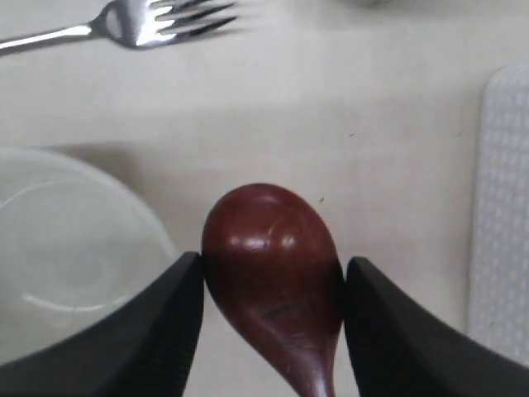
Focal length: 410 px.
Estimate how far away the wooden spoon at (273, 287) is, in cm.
11.6
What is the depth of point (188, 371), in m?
0.104
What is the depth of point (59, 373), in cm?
5.8
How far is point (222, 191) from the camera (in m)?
0.220
